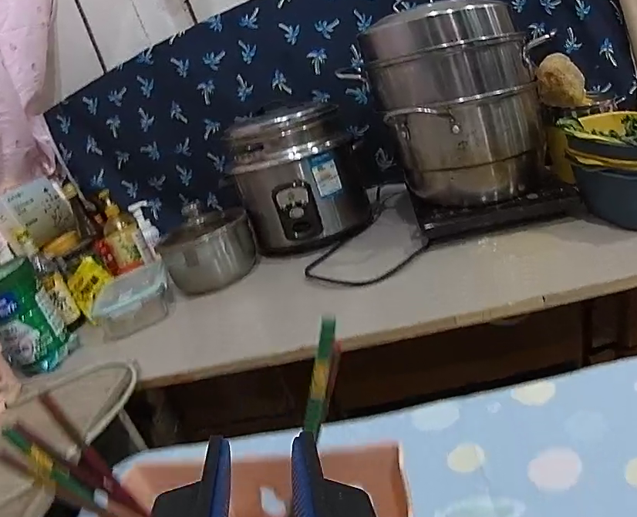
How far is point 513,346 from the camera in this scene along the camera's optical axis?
2.257ft

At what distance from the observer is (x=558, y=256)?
0.612 meters

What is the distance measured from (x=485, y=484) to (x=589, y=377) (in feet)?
0.561

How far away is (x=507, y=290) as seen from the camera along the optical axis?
22.54 inches

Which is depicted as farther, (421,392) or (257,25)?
(257,25)

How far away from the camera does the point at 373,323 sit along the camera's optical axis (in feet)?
1.952

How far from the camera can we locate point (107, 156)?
114.9 centimetres

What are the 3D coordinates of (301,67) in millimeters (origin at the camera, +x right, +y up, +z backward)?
(-29, 430, -1013)

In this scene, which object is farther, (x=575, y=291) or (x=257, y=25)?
(x=257, y=25)

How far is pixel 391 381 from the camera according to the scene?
2.370 ft

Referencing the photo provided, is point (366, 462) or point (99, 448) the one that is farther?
point (99, 448)

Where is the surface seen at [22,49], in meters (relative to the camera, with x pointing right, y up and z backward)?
(-0.716, 0.568, -0.964)

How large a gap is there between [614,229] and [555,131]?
0.223m

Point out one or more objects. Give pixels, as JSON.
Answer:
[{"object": "holder", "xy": [334, 471]}]

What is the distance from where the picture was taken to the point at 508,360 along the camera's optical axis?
700 millimetres

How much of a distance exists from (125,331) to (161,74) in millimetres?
629

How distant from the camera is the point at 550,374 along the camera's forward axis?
71.8 centimetres

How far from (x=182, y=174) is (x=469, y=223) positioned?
0.740 m
